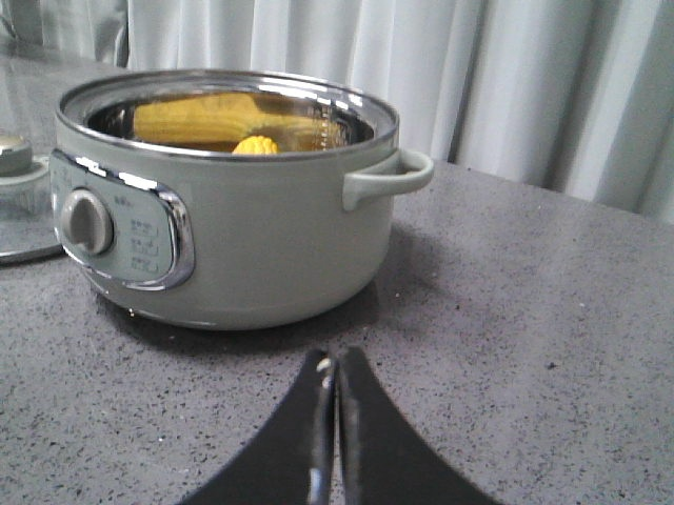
Please report the distance between the lens and the lidless sage-green pot at (262, 242). If something is missing from the image, reply "unknown".
Answer:
29.7 cm
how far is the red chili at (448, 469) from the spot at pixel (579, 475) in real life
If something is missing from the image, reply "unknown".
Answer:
unknown
How far does the camera sit from the ribbed yellow corn at (254, 144)? If something is missing from the image, reply "unknown".
Answer:
45.2 cm
